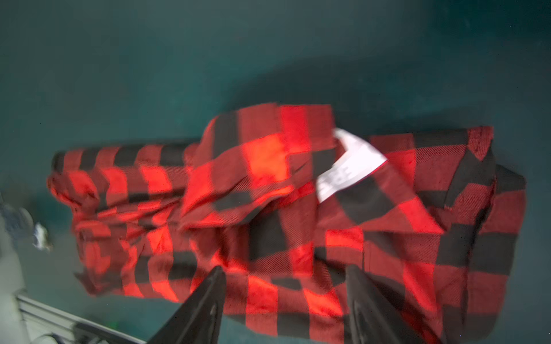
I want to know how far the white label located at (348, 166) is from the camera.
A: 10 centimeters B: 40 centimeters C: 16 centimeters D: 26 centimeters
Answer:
C
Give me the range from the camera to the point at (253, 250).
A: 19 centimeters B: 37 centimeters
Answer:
A
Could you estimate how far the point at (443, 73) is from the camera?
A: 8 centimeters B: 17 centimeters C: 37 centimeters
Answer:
B
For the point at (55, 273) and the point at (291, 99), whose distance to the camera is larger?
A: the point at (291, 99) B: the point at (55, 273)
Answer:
B
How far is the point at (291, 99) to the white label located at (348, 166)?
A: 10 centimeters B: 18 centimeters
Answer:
A
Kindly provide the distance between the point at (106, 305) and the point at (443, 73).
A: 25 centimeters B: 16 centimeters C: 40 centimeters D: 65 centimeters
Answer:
D
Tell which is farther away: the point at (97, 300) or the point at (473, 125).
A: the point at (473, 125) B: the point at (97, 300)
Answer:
B
